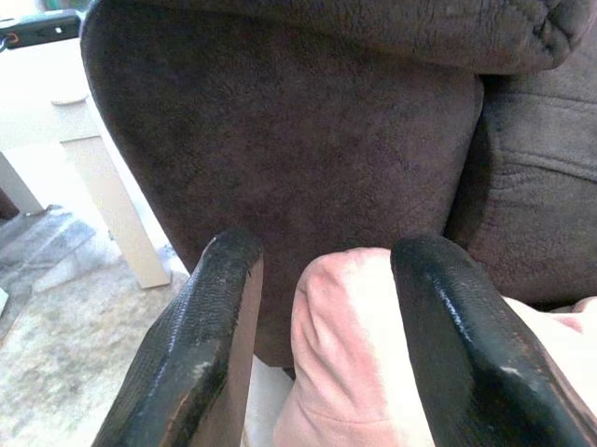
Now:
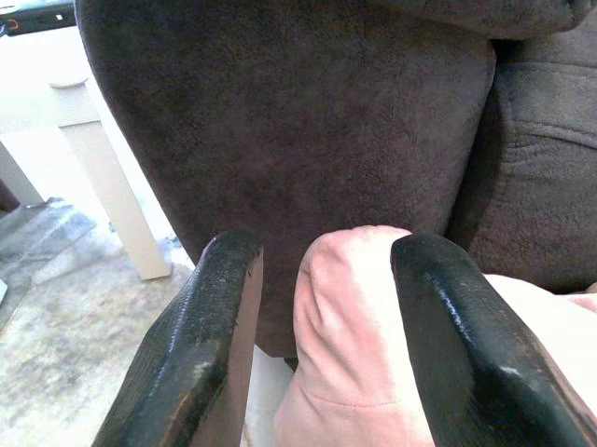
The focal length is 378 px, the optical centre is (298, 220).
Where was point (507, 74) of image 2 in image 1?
[495, 104]
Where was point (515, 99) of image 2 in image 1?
[502, 129]
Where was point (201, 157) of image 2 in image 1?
[200, 183]
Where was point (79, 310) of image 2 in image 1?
[80, 319]
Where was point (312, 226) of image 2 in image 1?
[308, 247]
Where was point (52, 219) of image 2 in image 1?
[52, 227]
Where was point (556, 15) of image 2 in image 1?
[537, 59]
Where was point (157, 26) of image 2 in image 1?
[158, 66]
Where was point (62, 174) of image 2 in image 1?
[61, 181]
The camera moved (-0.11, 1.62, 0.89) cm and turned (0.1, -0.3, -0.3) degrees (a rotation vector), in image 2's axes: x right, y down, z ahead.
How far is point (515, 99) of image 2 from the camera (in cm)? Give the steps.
Same point in image 1: (502, 129)
Lens distortion: small
Without the rotation = (502, 129) rotated by (-0.1, 0.3, 0.3) degrees = (505, 131)
Parallax in y = 131 − 99 = 32 px
Pixels from centre = 131 − 220 = -89 px
Depth = (focal length × move down − pixels from centre × move ahead) / parallax = (378 × 1.62 − (-89) × 0.89) / 32 = (612.36 − (-79.21)) / 32 = 691.57 / 32 = 21.6 cm
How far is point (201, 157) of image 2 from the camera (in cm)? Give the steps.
Same point in image 1: (200, 183)
Lens distortion: small
Without the rotation = (200, 183) rotated by (-0.1, 0.3, 0.3) degrees = (202, 183)
Parallax in y = 183 − 157 = 26 px
Pixels from centre = 183 − 220 = -37 px
Depth = (focal length × move down − pixels from centre × move ahead) / parallax = (378 × 1.62 − (-37) × 0.89) / 26 = (612.36 − (-32.93)) / 26 = 645.29 / 26 = 24.8 cm
